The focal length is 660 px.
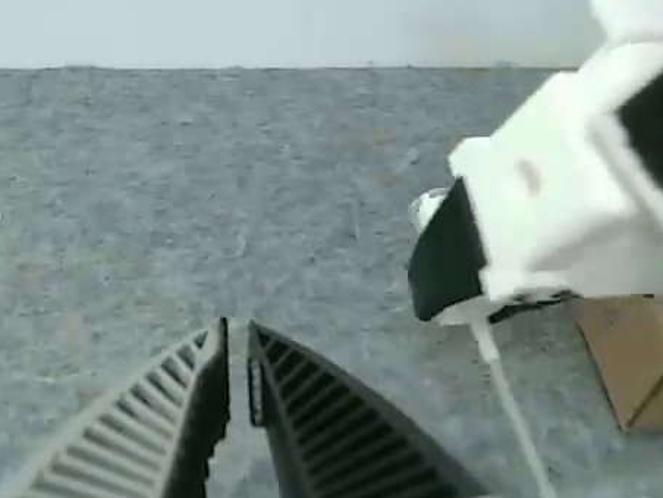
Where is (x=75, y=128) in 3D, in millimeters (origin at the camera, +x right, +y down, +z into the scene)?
(-187, -88, 475)

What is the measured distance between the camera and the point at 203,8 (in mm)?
560

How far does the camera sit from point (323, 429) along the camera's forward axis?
0.327ft

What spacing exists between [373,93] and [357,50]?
0.269 feet

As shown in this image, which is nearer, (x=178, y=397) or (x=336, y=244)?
(x=178, y=397)

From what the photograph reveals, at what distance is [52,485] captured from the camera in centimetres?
8.6

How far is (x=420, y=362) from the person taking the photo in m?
0.333

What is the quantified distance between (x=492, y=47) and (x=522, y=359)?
365mm

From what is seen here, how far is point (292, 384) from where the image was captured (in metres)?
0.112

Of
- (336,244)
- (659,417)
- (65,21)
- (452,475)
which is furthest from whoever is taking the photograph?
(65,21)

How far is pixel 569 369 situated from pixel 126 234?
10.20 inches

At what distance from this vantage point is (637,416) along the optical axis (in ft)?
0.971

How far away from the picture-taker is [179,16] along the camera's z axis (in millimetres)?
563

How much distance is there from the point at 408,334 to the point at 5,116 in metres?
0.346

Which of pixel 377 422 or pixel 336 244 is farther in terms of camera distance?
pixel 336 244

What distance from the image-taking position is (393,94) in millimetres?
532

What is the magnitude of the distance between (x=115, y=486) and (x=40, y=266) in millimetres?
321

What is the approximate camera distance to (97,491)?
85 millimetres

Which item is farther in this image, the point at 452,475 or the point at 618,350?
the point at 618,350

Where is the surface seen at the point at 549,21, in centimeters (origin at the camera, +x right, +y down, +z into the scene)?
(19.2, -20.1, 59.1)

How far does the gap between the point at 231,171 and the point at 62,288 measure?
5.54 inches

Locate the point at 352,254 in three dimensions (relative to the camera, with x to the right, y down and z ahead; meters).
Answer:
(0.013, 0.004, 0.399)

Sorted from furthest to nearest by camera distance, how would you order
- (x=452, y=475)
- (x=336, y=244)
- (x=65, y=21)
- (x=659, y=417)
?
(x=65, y=21)
(x=336, y=244)
(x=659, y=417)
(x=452, y=475)
